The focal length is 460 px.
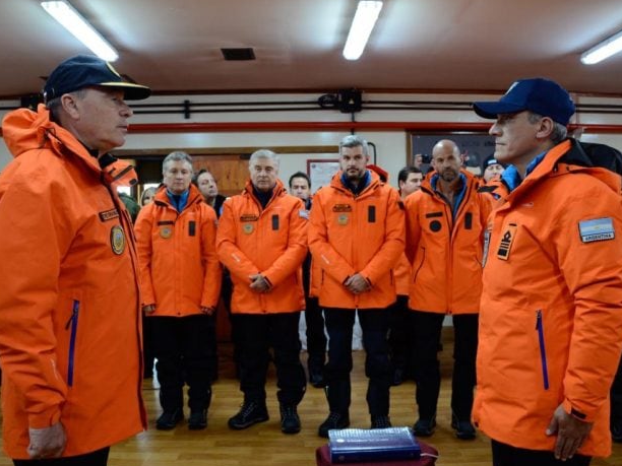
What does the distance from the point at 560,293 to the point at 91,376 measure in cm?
131

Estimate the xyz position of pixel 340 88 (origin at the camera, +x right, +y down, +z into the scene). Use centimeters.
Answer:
(40, -190, 609)

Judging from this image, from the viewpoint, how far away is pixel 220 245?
10.6 ft

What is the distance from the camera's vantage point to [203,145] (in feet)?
20.0

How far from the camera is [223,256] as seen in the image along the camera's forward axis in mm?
3207

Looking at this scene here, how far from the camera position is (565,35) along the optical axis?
14.7 ft

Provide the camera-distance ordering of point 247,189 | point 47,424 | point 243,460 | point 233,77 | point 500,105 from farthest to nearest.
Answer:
point 233,77 → point 247,189 → point 243,460 → point 500,105 → point 47,424

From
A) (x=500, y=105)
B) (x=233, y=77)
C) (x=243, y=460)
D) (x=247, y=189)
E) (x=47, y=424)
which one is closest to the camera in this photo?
(x=47, y=424)

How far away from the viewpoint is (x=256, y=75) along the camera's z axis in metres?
5.56

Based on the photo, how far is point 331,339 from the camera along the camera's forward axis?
9.83 ft

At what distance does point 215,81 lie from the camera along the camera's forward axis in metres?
5.76

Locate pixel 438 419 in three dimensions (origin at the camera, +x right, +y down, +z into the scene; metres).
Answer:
(0.92, 1.35, 3.32)

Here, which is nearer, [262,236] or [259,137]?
[262,236]

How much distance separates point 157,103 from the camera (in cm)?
611

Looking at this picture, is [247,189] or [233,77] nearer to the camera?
[247,189]

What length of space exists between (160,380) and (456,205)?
2377mm

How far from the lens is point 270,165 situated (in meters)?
3.28

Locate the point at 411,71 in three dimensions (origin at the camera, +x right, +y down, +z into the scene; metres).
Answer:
(1.19, -1.92, 5.48)

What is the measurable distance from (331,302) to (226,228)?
92 centimetres

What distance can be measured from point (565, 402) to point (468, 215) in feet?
6.24

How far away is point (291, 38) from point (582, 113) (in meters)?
4.31

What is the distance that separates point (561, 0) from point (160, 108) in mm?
4662

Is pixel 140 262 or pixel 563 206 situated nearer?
pixel 563 206
